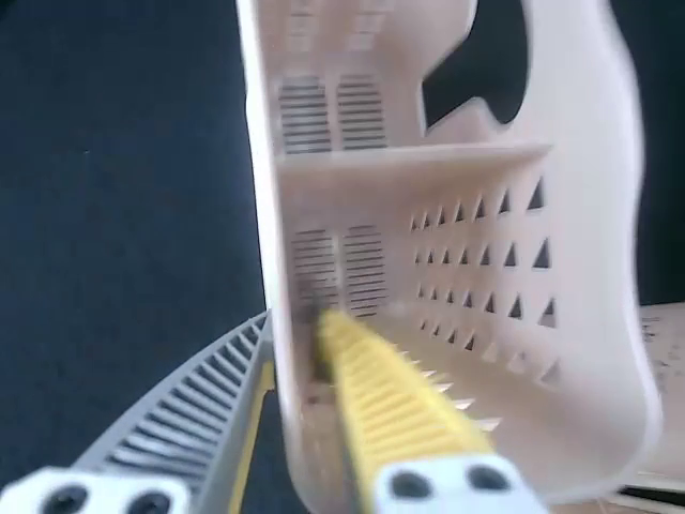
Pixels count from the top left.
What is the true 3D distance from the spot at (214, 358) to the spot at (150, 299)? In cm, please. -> 19.7
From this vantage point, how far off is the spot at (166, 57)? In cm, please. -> 28.8
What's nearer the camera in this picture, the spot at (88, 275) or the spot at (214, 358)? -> spot at (214, 358)
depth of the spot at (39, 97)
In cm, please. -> 30.6
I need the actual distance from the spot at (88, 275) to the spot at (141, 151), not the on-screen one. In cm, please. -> 8.2
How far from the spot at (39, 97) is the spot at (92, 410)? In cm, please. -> 19.6
